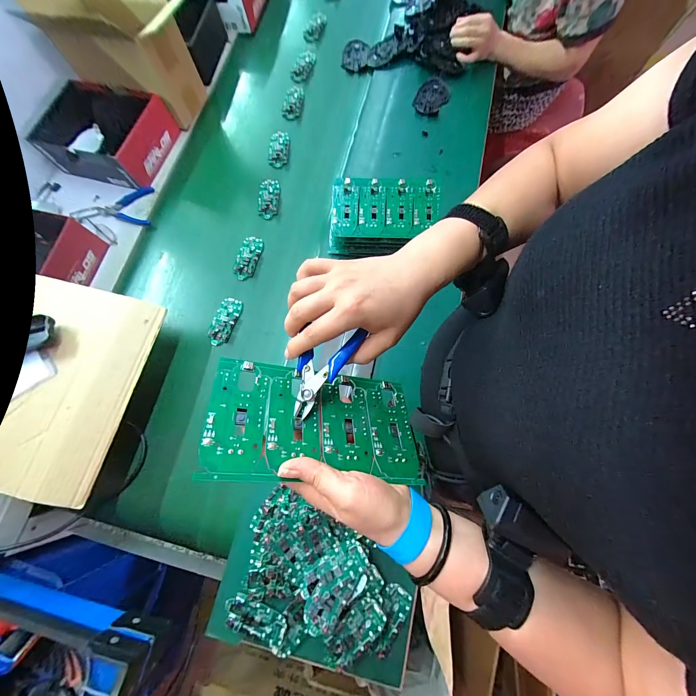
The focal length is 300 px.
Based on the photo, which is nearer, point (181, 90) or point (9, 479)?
point (9, 479)

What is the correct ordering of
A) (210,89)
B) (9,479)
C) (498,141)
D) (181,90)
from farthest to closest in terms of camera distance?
(498,141) → (210,89) → (181,90) → (9,479)

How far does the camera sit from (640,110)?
0.749ft

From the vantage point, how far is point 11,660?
387mm

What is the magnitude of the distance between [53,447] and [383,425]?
0.519 m

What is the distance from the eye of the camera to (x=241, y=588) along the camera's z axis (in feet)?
1.553

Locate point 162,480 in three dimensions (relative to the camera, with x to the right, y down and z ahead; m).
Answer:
(-0.336, 0.240, 0.545)

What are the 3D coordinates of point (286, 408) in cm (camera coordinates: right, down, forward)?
(-5.5, 5.4, 27.1)

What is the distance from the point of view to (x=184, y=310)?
24.12 inches

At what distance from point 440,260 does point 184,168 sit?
774 mm

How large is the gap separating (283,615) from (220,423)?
0.411m

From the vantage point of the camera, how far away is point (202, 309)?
24.04 inches

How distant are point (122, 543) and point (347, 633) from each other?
1.626 ft

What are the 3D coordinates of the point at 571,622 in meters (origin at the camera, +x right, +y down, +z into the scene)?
(0.167, 0.205, 0.224)

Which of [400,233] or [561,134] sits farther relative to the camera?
[400,233]

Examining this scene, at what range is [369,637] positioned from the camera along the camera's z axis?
16.82 inches

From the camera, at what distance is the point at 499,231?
279 millimetres

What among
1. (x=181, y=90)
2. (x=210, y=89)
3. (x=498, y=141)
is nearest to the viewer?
(x=181, y=90)

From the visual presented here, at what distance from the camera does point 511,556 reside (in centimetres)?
24.2

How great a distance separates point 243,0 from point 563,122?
107.9cm

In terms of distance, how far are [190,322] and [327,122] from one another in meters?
0.603

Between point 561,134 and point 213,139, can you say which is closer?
point 561,134

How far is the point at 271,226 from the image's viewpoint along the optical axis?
2.182 ft
